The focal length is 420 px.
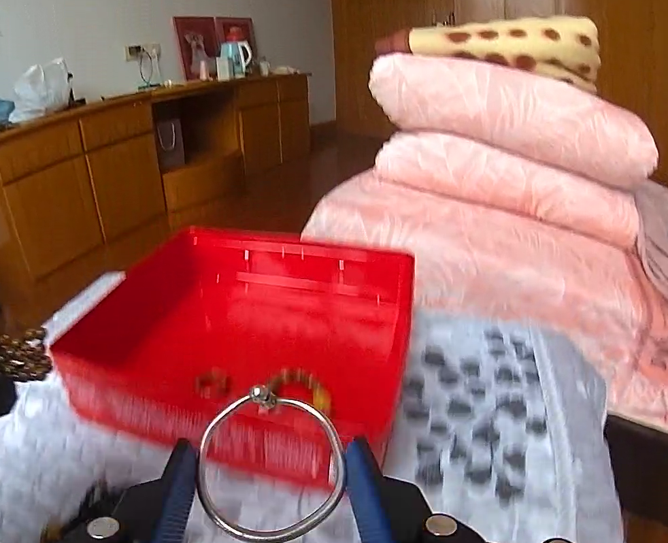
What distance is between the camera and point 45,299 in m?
1.28

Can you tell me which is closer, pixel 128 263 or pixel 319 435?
pixel 319 435

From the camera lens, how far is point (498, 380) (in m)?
0.34

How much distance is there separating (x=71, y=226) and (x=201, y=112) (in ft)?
3.71

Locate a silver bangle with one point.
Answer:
[271, 467]

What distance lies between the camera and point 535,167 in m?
0.81

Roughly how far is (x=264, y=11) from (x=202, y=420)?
340.2 cm

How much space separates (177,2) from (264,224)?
5.374ft

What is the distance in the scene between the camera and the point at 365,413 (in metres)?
0.30

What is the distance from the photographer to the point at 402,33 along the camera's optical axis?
2.926 feet

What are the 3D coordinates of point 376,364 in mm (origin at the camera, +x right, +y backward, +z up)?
(38, -357, -79)

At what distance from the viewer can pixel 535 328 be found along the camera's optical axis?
0.41 meters

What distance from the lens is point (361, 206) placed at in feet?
2.80

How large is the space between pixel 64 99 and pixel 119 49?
27.85 inches

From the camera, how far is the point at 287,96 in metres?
2.60

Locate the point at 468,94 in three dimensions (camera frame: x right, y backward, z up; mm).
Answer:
(288, -792, 375)

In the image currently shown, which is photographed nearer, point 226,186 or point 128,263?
point 128,263

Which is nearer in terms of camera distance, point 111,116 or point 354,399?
point 354,399
